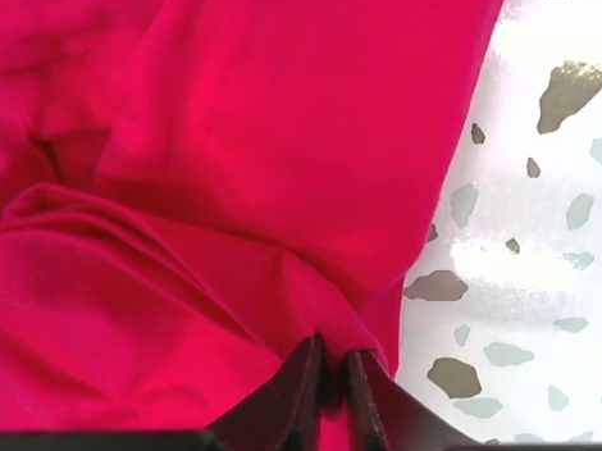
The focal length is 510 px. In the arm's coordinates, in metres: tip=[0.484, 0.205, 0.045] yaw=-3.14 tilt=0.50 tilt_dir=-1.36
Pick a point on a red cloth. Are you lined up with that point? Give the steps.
Red cloth: at (179, 172)
Spot straight below the gripper: (332, 349)
Error right in the picture ≈ -0.048 m
Error up in the picture ≈ 0.048 m
Picture right, in the arm's axes = (cos(yaw), sin(yaw)) = (cos(-3.14), sin(-3.14)) = (-1.000, -0.002)
Picture up, in the arm's axes = (-sin(yaw), cos(yaw)) = (0.002, -1.000)
Move = error right × picture right + error up × picture up = -0.048 × (-1.000, -0.002) + 0.048 × (0.002, -1.000) = (0.048, -0.048) m
New position = tip + move = (0.484, 0.205) + (0.048, -0.048) = (0.532, 0.157) m
Distance to move = √(0.048² + (-0.048)²) = 0.068 m
Lined up (within 0.02 m)? 0.068 ≥ 0.02, so no
